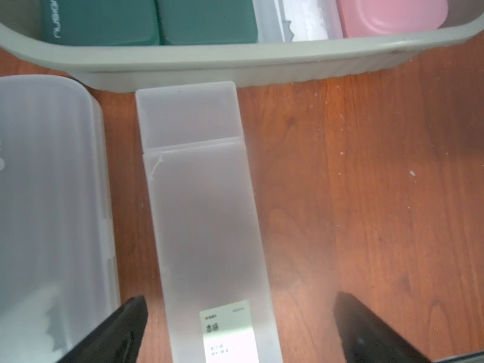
the storage box @ <110, 68> horizontal side vs hand ... left
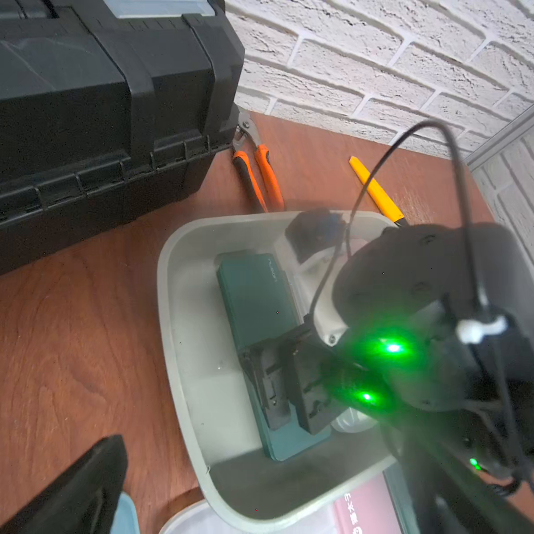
the black toolbox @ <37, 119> horizontal side vs hand ... left
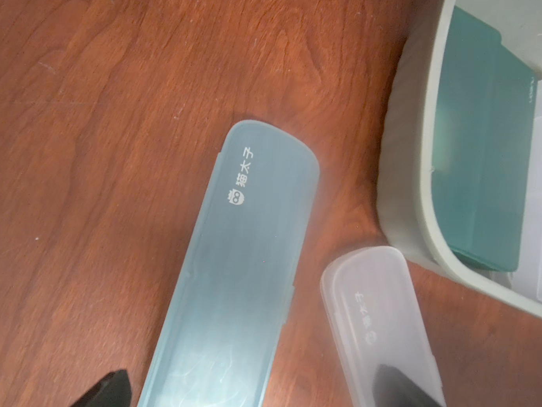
the translucent blue pencil case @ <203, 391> horizontal side vs hand ... left
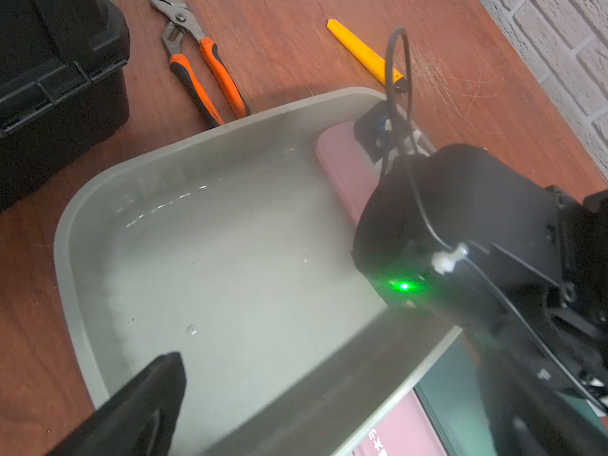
the black toolbox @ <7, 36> horizontal side vs hand ... left
